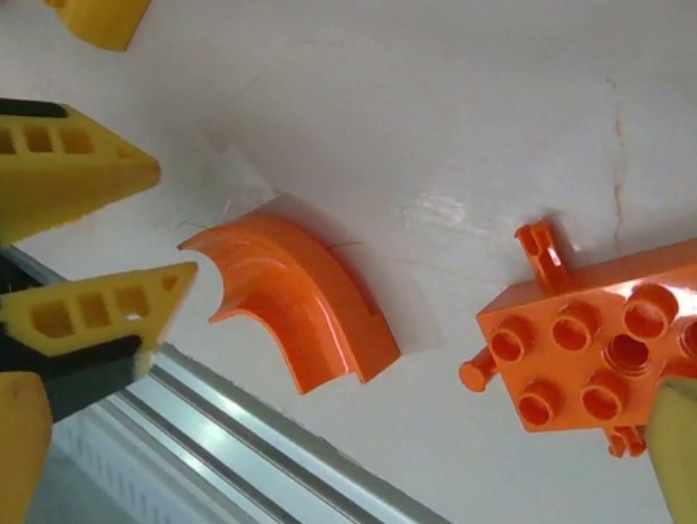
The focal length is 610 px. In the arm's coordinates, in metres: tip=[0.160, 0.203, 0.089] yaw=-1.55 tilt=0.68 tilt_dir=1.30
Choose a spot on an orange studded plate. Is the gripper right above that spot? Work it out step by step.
Orange studded plate: pixel (655, 335)
Where the gripper would land: (531, 260)
Error right in the image: about 0.031 m
Error up in the image: about -0.003 m
Image right, in the arm's axes = (cos(yaw), sin(yaw)) = (cos(-1.55), sin(-1.55)) = (0.021, -1.000)
Image up, in the arm's axes = (-sin(yaw), cos(yaw)) = (1.000, 0.021)
Move = error right * image right + error up * image up = 0.031 * (0.021, -1.000) + (-0.003) * (1.000, 0.021) = (-0.002, -0.031) m
New position = tip + move = (0.160, 0.203) + (-0.002, -0.031) = (0.158, 0.172) m
Length of the move = sqrt((-0.002)^2 + (-0.031)^2) = 0.031 m
Lined up (within 0.02 m)? 0.031 >= 0.02, so no
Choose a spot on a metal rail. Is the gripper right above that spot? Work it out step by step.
Metal rail: pixel (265, 422)
Where the gripper would land: (531, 260)
Error right in the image: about -0.106 m
Error up in the image: about -0.102 m
Image right, in the arm's axes = (cos(yaw), sin(yaw)) = (cos(-1.55), sin(-1.55)) = (0.021, -1.000)
Image up, in the arm's axes = (-sin(yaw), cos(yaw)) = (1.000, 0.021)
Move = error right * image right + error up * image up = -0.106 * (0.021, -1.000) + (-0.102) * (1.000, 0.021) = (-0.104, 0.104) m
New position = tip + move = (0.160, 0.203) + (-0.104, 0.104) = (0.056, 0.307) m
Length of the move = sqrt((-0.104)^2 + 0.104^2) = 0.147 m
Lined up (within 0.02 m)? 0.147 >= 0.02, so no
